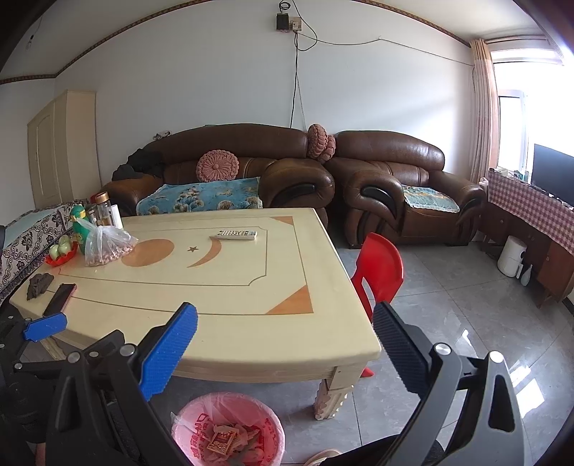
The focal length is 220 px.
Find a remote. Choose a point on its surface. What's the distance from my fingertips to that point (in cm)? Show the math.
Where the fingertips would meet: at (285, 302), depth ≈ 12.9 cm
Remote: at (224, 233), depth ≈ 75.6 cm
Forward = object depth - fingertip depth = 75.6 - 12.9 = 62.7 cm
Right of the fingertips ≈ -21.1 cm
Down from the fingertips ≈ -6.5 cm
Straight-line distance = sqrt(forward^2 + right^2 + down^2) = sqrt(62.7^2 + (-21.1)^2 + (-6.5)^2) = 66.5 cm
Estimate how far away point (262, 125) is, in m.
1.881
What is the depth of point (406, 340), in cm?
8.5
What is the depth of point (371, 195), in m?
1.437
